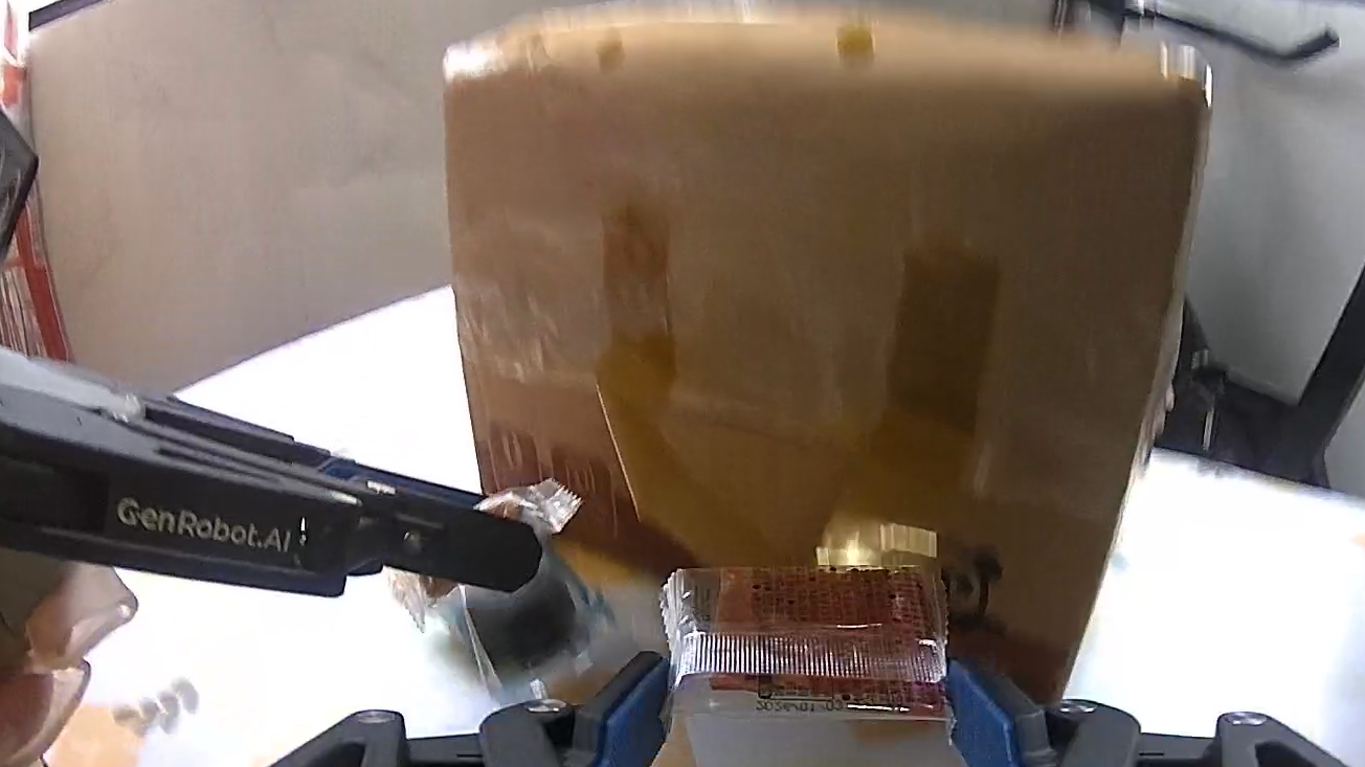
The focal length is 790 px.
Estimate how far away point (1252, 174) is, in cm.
104.5
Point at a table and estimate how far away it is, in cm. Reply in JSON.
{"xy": [1336, 625], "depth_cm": 31.0}
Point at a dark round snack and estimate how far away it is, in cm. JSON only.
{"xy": [522, 625], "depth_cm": 27.8}
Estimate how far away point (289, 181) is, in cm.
96.8
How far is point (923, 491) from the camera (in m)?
0.218
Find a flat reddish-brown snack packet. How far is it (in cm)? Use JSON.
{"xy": [812, 639], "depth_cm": 14.1}
